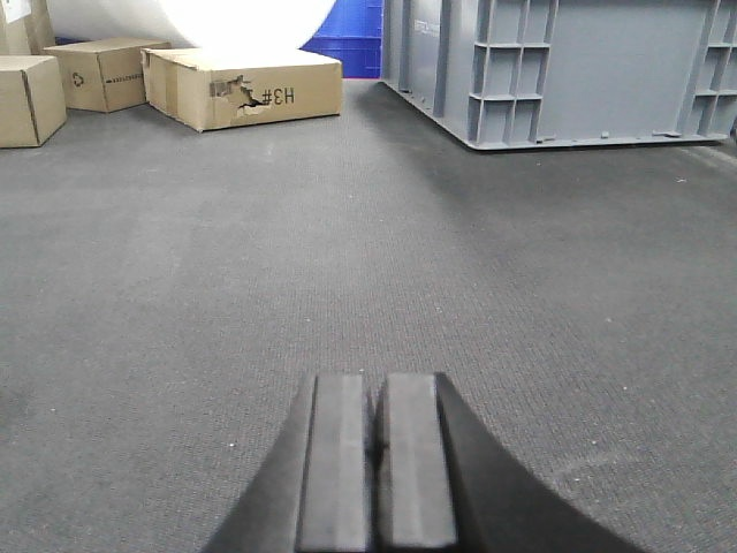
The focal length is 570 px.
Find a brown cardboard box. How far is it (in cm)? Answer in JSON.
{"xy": [205, 89], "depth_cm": 80.4}
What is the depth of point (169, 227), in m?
0.528
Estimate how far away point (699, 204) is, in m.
0.599
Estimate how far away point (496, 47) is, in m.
0.680
